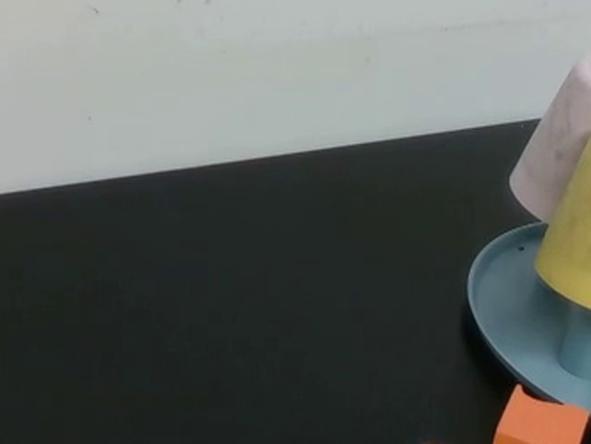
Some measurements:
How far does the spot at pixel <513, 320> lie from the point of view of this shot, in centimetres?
About 62.5 centimetres

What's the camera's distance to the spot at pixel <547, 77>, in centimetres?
About 85.0 centimetres

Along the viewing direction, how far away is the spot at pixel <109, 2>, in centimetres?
About 63.9 centimetres

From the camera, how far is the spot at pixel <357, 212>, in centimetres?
About 70.6 centimetres

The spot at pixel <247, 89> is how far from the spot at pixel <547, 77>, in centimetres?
About 26.4 centimetres

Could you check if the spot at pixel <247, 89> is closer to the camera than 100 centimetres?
Yes

